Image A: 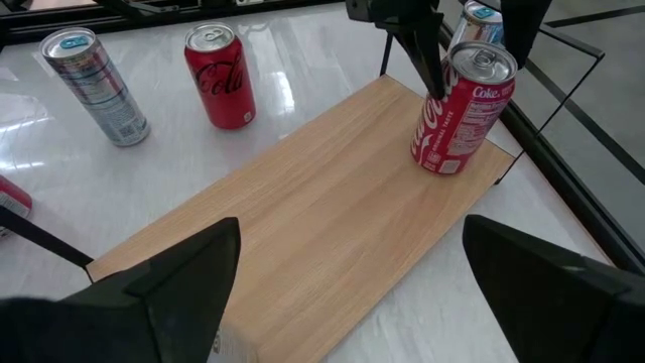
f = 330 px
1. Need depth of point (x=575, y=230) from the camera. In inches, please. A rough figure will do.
14
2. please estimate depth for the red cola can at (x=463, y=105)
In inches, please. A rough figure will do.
11
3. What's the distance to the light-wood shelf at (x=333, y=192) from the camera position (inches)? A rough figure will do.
13
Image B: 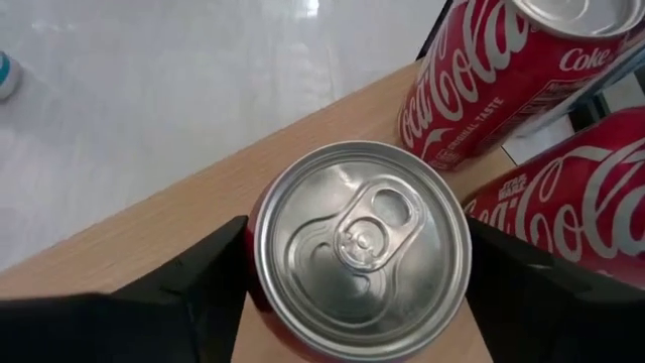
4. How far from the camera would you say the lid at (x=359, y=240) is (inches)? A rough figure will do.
3
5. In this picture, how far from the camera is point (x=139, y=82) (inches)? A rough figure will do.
11
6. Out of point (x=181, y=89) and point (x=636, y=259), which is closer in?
point (x=636, y=259)
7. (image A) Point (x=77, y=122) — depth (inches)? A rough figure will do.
18
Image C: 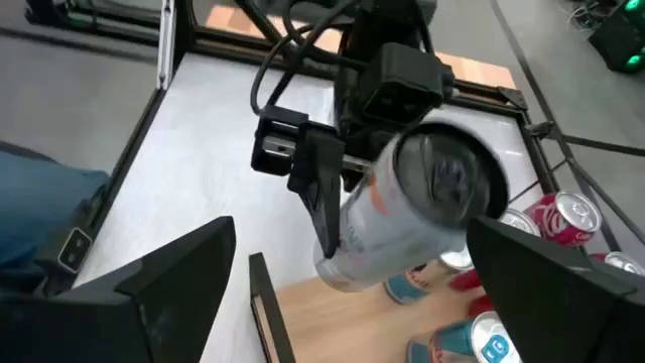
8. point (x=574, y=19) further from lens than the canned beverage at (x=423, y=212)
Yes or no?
Yes.
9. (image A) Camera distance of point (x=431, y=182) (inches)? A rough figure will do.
14
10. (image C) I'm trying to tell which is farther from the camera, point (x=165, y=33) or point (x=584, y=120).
point (x=584, y=120)
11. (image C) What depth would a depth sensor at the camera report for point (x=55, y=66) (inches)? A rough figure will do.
65
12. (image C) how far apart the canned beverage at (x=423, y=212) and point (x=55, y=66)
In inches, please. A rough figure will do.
84
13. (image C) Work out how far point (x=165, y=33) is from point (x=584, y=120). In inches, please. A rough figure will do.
107
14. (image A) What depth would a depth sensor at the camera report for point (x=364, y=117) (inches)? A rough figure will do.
16
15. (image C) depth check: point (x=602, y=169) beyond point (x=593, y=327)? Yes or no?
Yes.
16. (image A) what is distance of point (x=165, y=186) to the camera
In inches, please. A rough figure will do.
16
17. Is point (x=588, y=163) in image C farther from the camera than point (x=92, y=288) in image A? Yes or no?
Yes.
